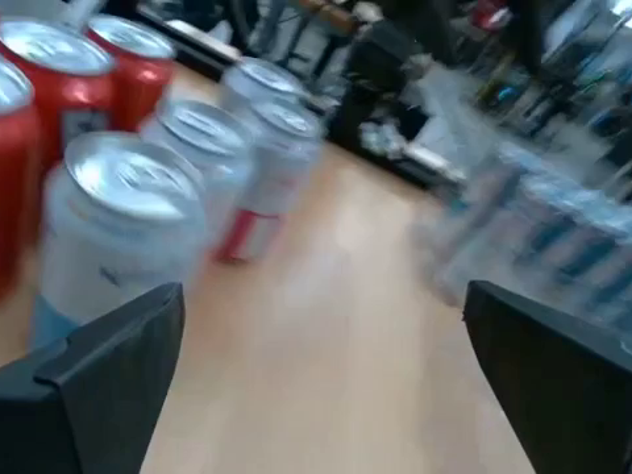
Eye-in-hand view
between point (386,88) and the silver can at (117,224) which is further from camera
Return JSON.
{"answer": "point (386,88)"}
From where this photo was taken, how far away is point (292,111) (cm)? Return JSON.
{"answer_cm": 31.8}
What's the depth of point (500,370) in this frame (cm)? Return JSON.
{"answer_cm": 10.3}
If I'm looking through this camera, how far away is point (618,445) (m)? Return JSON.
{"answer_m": 0.072}
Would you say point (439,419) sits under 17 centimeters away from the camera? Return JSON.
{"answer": false}
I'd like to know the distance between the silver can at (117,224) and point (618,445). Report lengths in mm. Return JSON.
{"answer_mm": 162}
